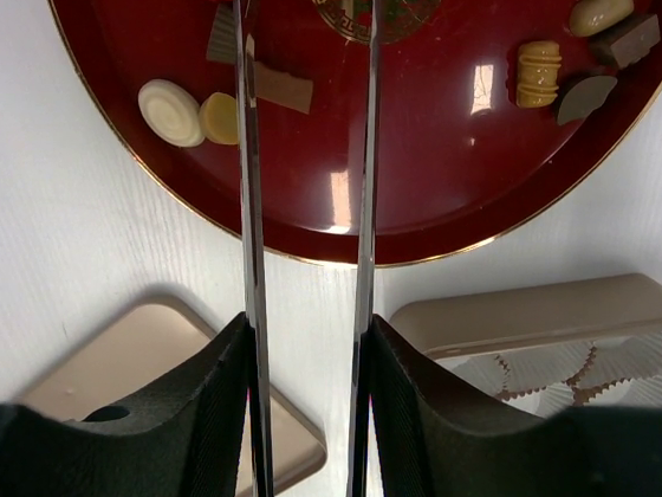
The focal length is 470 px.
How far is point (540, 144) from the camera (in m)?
0.26
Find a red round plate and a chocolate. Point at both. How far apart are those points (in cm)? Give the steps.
Red round plate: pixel (472, 163), depth ~ 25.9 cm
Chocolate: pixel (618, 47), depth ~ 22.0 cm
Difference in the image plane ~ 7.5 cm
Depth difference = 25.9 - 22.0 = 3.9 cm
Distance = sqrt(difference in the image plane**2 + depth difference**2) = sqrt(7.5**2 + 3.9**2) = 8.5 cm
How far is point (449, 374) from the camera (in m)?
0.10
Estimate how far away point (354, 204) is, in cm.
26.8
